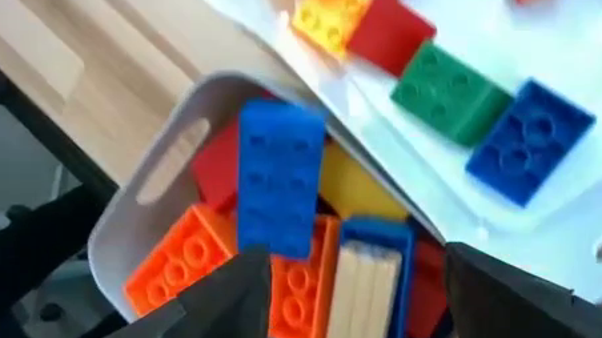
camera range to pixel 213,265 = 204 millimetres
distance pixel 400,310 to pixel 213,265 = 89 millimetres
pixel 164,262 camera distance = 215 millimetres
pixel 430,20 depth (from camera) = 214 millimetres
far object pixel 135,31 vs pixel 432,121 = pixel 135,31
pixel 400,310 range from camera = 193 millimetres
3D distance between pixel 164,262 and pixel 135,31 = 156 millimetres
